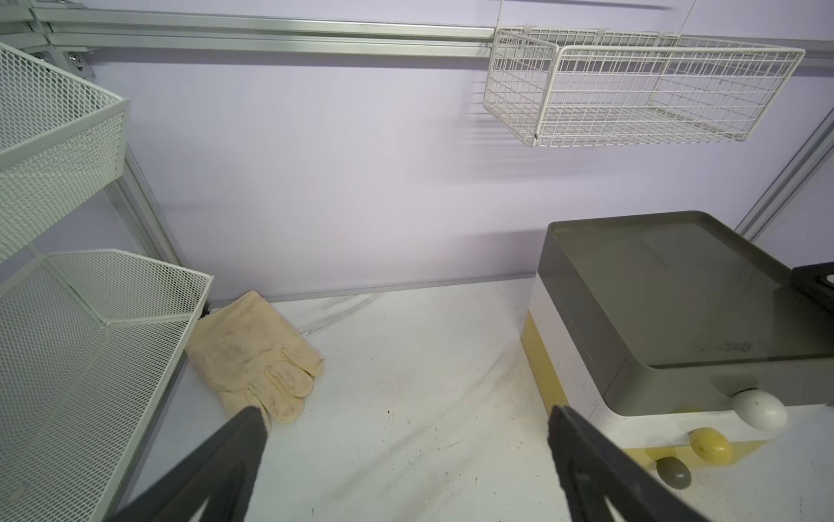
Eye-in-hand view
Query: Which side of the white knob at (757, 406) is its near side to the gripper, left or right, as the camera sees it?
Result: left
Query: If this photo were printed on thin paper and viewed from the printed side, on which side would the beige cloth at (256, 361) be: right or left?
Result: left
Query: Does the right side of the frame lie nearer to the beige cloth at (256, 361) than the left side does?
Result: no
